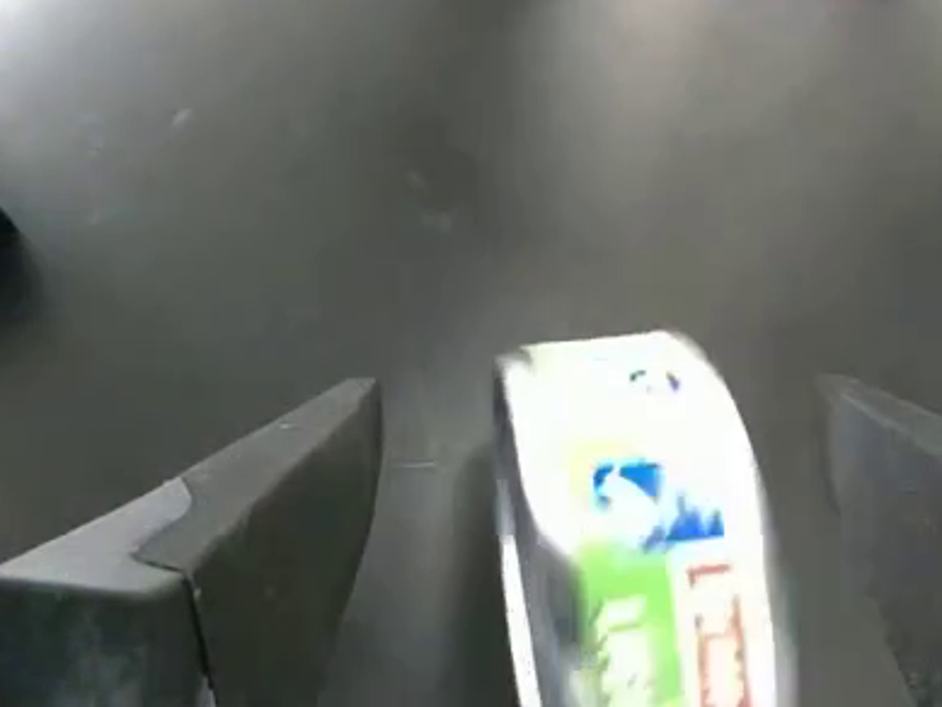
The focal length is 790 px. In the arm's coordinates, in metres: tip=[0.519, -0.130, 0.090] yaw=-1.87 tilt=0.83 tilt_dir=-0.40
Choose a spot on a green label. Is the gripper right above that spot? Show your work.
Green label: at (609, 587)
Where the gripper would land: (593, 441)
Error right in the image ≈ 0.001 m
Error up in the image ≈ -0.021 m
Image right, in the arm's axes = (cos(yaw), sin(yaw)) = (cos(-1.87), sin(-1.87)) = (-0.295, -0.956)
Image up, in the arm's axes = (-sin(yaw), cos(yaw)) = (0.956, -0.295)
Move = error right * image right + error up * image up = 0.001 * (-0.295, -0.956) + (-0.021) * (0.956, -0.295) = (-0.020, 0.005) m
Target = tip + move = (0.519, -0.130) + (-0.020, 0.005) = (0.499, -0.125) m
Length of the move = sqrt((-0.020)^2 + 0.005^2) = 0.021 m
Lined up (within 0.02 m)? 0.021 >= 0.02, so no
